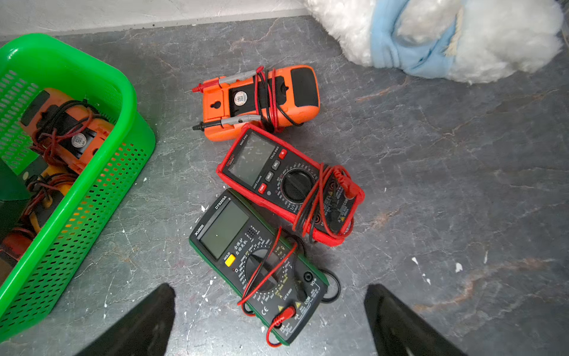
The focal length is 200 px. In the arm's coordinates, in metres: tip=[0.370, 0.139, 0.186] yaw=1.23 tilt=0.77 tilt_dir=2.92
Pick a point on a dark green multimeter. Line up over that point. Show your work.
Dark green multimeter: pixel (232, 238)
Where the gripper would land: (289, 264)
Gap right in the image ≈ -0.071 m
Gap up in the image ≈ 0.028 m
Image right, in the arm's axes = (cos(yaw), sin(yaw)) = (cos(1.23), sin(1.23)) = (0.334, 0.942)
Image up, in the arm's axes = (-sin(yaw), cos(yaw)) = (-0.942, 0.334)
Move = gap right × image right + gap up × image up = -0.071 × (0.334, 0.942) + 0.028 × (-0.942, 0.334) = (-0.050, -0.058) m
Goal = tip + move = (0.370, 0.139) + (-0.050, -0.058) = (0.320, 0.081) m
Distance to move = √((-0.050)² + (-0.058)²) = 0.077 m
Already lined up (within 0.02 m)? 0.077 ≥ 0.02, so no
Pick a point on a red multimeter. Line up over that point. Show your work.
Red multimeter: pixel (303, 189)
Where the gripper would land: (289, 264)
Gap right in the image ≈ 0.017 m
Gap up in the image ≈ 0.075 m
Image right, in the arm's axes = (cos(yaw), sin(yaw)) = (cos(1.23), sin(1.23)) = (0.334, 0.942)
Image up, in the arm's axes = (-sin(yaw), cos(yaw)) = (-0.942, 0.334)
Move = gap right × image right + gap up × image up = 0.017 × (0.334, 0.942) + 0.075 × (-0.942, 0.334) = (-0.065, 0.041) m
Goal = tip + move = (0.370, 0.139) + (-0.065, 0.041) = (0.305, 0.180) m
Distance to move = √((-0.065)² + 0.041²) = 0.077 m
Already lined up (within 0.02 m)? 0.077 ≥ 0.02, so no
